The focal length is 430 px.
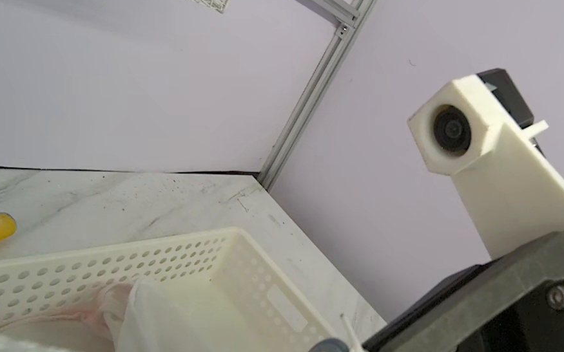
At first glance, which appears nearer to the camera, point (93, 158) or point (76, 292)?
point (76, 292)

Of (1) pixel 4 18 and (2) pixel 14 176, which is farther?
(2) pixel 14 176

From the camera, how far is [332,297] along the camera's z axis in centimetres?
75.5

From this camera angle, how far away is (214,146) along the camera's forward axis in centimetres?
86.2

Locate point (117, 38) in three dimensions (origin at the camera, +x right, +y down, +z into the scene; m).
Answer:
(-0.204, -0.166, 0.620)

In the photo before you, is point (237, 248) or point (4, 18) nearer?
point (4, 18)

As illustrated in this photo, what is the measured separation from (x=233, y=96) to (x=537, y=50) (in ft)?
1.738

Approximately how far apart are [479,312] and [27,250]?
1.763ft

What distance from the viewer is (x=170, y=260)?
0.554 meters

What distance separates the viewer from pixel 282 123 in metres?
0.959

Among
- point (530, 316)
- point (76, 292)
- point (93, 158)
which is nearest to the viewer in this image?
point (530, 316)

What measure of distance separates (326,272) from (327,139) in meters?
0.273

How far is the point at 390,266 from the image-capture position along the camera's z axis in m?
0.840

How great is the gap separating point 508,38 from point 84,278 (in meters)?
0.692

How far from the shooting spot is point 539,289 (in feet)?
0.423

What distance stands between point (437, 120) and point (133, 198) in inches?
23.89

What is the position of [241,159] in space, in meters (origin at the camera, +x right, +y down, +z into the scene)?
(-0.077, -0.031, 0.946)

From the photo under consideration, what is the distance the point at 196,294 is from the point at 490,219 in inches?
19.14

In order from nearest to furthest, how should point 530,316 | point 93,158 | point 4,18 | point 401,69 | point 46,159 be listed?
point 530,316 < point 4,18 < point 46,159 < point 93,158 < point 401,69

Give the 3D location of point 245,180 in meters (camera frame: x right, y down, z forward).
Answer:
(-0.069, 0.010, 0.954)

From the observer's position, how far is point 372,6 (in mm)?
858

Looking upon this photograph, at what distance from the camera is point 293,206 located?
997 mm

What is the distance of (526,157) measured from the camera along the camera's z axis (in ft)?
0.524
